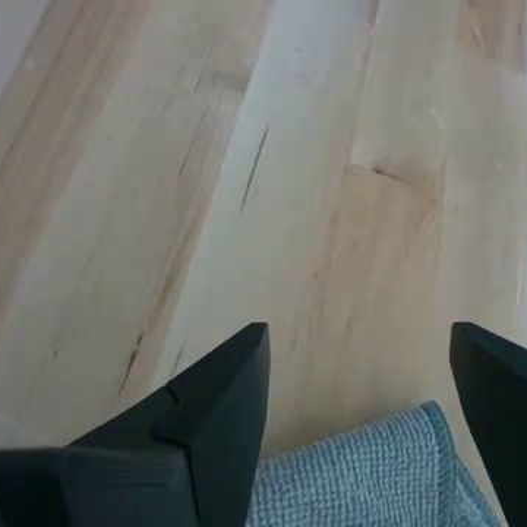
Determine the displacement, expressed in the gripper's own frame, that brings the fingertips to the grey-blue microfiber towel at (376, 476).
0.4 centimetres right; 5.6 centimetres down; 1.6 centimetres forward
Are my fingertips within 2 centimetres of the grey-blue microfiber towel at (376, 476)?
nope
